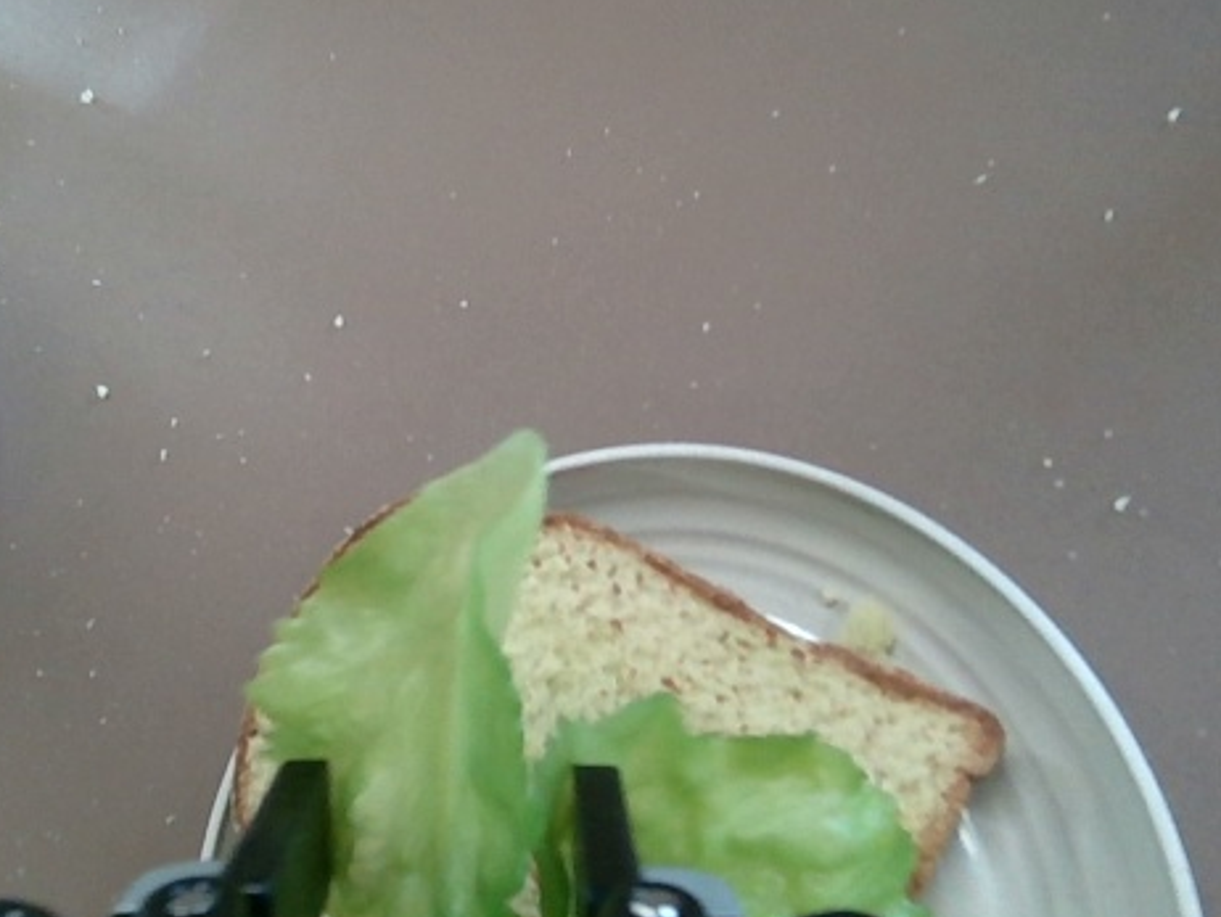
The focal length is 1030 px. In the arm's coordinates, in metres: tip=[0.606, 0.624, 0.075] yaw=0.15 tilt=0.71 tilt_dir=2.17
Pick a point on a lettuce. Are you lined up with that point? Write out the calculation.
Lettuce: pixel (418, 691)
Going straight down, the gripper lands at: (452, 826)
Error right in the picture ≈ 0.006 m (measured parallel to the ground, though from here the point appears left of the landing spot)
Error up in the picture ≈ 0.014 m
Picture right, in the arm's axes = (cos(yaw), sin(yaw)) = (cos(0.15), sin(0.15)) = (0.989, 0.149)
Picture up, in the arm's axes = (-sin(yaw), cos(yaw)) = (-0.149, 0.989)
Move = error right × picture right + error up × picture up = 0.006 × (0.989, 0.149) + 0.014 × (-0.149, 0.989) = (0.004, 0.015) m
New position = tip + move = (0.606, 0.624) + (0.004, 0.015) = (0.610, 0.639) m
Distance to move = √(0.004² + 0.015²) = 0.016 m
Lined up (within 0.02 m)? 0.016 < 0.02, so yes
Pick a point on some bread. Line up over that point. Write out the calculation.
Bread: pixel (751, 691)
Going straight down, the gripper lands at: (452, 826)
Error right in the picture ≈ 0.044 m
Error up in the picture ≈ 0.030 m
Picture right, in the arm's axes = (cos(yaw), sin(yaw)) = (cos(0.15), sin(0.15)) = (0.989, 0.149)
Picture up, in the arm's axes = (-sin(yaw), cos(yaw)) = (-0.149, 0.989)
Move = error right × picture right + error up × picture up = 0.044 × (0.989, 0.149) + 0.030 × (-0.149, 0.989) = (0.039, 0.036) m
New position = tip + move = (0.606, 0.624) + (0.039, 0.036) = (0.645, 0.660) m
Distance to move = √(0.039² + 0.036²) = 0.053 m
Lined up to begin with (within 0.02 m)? 0.053 ≥ 0.02, so no
